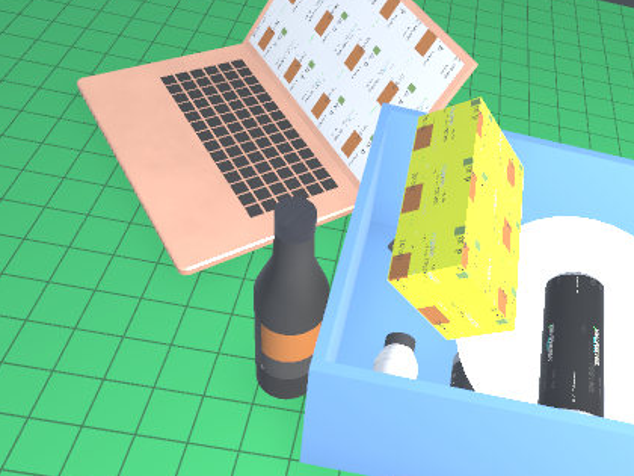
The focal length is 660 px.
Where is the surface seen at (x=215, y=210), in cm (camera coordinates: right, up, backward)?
(-10.9, 3.0, -76.0)

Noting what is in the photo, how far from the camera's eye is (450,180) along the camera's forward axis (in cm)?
52.6

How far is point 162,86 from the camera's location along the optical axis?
88.5cm

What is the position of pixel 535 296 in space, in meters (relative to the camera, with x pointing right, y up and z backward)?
(0.206, -0.056, -0.603)

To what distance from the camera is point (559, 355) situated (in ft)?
1.691

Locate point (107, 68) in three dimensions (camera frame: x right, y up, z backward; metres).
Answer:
(-0.266, 0.221, -0.918)

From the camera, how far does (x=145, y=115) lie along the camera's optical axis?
0.849m

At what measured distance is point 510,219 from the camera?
0.566 m

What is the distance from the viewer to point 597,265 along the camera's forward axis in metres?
0.595

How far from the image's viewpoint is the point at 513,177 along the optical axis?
0.595m

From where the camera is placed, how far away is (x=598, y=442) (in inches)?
18.04

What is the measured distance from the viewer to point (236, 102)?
87.5 cm
